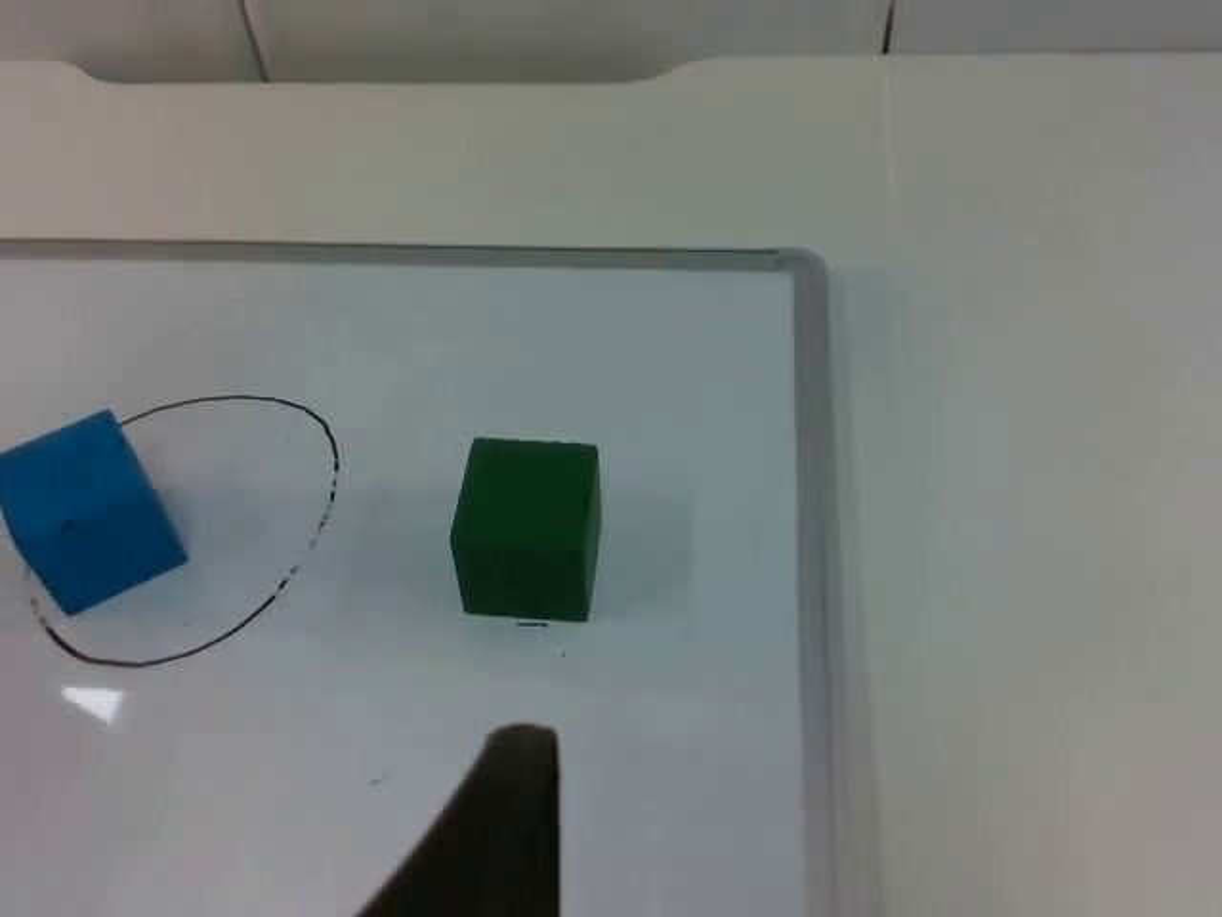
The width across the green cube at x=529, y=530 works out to 52 mm.
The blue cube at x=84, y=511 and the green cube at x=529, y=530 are 165 mm apart.
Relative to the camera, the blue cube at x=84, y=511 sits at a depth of 430 mm.
